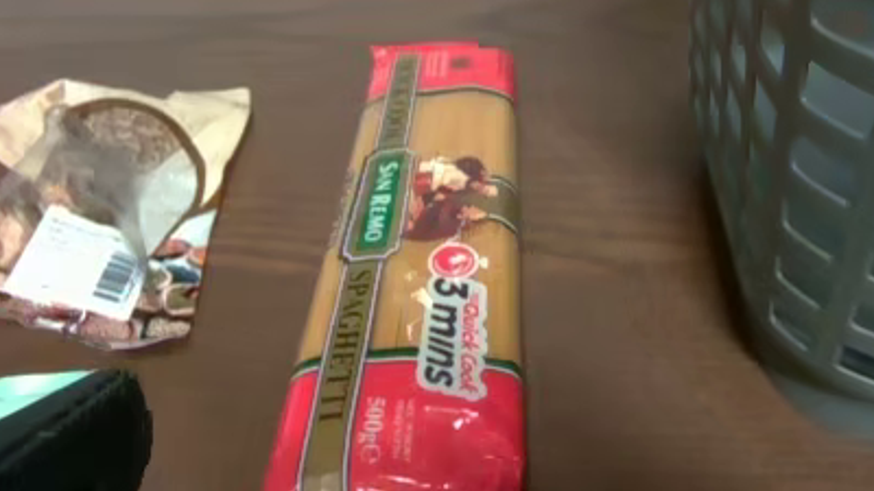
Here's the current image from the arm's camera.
1. How much more forward travel do the fingers need to be level with the spaghetti packet at pixel (398,461)?
3.5 inches
2. Looking through the wrist camera, do I go up or down to face the spaghetti packet at pixel (398,461) head-on?
Down
3. The white label at pixel (77,269): left or right of the hand?
Left
